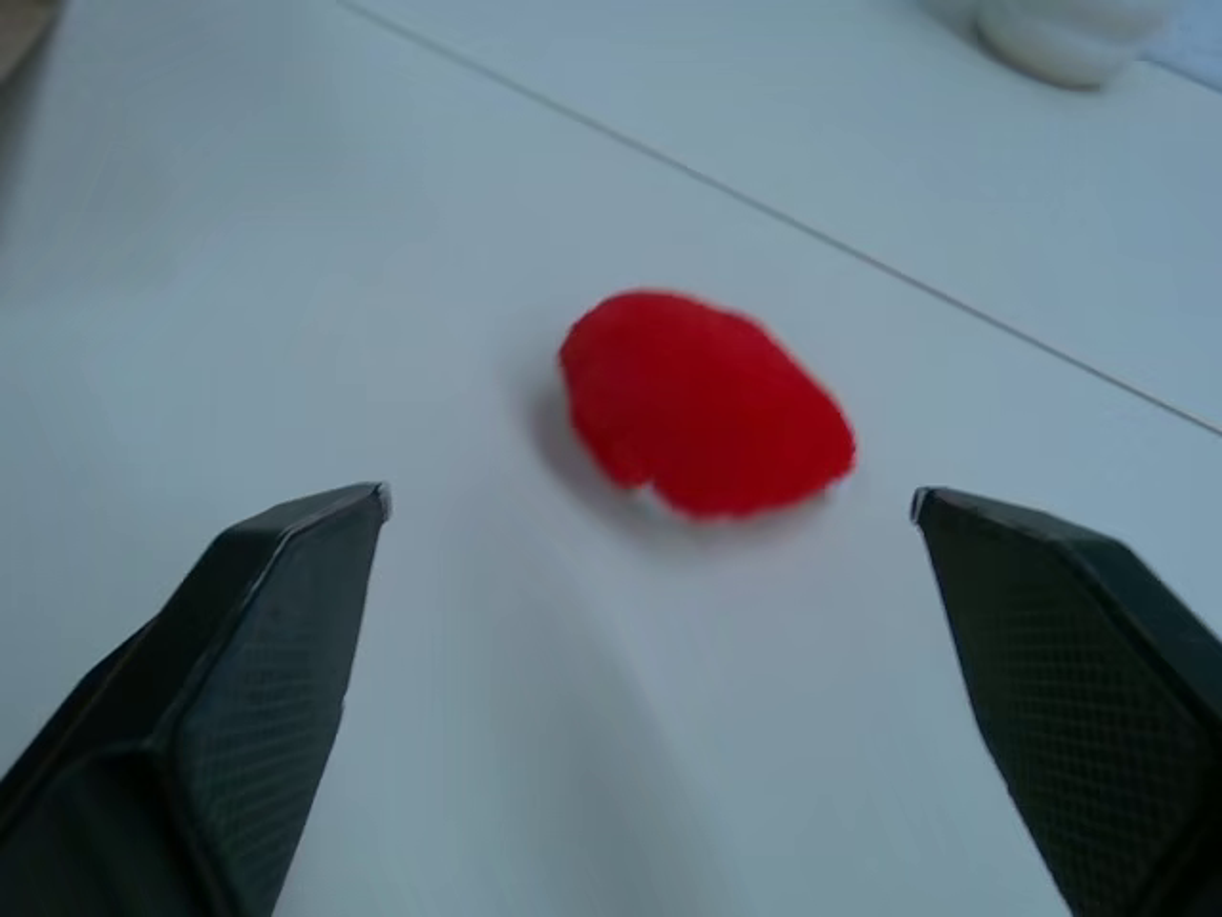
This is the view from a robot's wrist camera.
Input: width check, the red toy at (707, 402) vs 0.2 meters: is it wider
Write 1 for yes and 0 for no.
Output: 0
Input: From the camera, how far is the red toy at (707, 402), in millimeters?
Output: 178
